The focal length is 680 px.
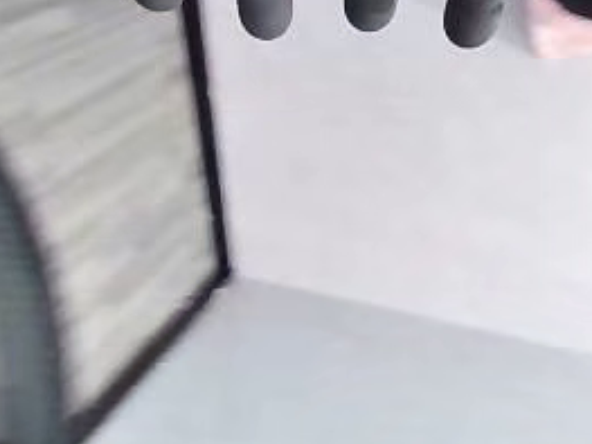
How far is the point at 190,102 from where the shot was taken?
54.27 inches

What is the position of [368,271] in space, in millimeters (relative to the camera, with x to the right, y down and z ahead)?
(153, 101, 1457)

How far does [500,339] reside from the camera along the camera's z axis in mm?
1253

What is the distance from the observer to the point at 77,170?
1136mm

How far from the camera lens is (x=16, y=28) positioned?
96.9 cm

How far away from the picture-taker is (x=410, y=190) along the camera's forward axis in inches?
52.17

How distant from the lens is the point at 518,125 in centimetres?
115.6

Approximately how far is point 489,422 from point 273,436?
34.2 centimetres

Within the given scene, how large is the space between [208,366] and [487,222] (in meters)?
0.570

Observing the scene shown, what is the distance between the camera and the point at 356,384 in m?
1.202

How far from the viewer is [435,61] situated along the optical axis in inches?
45.22

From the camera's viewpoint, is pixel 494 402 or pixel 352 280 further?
pixel 352 280

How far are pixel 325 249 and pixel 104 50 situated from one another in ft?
2.036

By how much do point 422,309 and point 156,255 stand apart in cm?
52.5

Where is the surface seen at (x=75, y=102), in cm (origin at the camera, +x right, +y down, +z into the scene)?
(-33.9, -19.0, 109.7)

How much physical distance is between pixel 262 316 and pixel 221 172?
1.075 feet

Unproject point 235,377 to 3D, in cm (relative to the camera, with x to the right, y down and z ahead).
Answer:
(-9.7, 25.5, 123.3)

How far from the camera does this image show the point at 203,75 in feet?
4.465

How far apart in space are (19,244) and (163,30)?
3.667ft
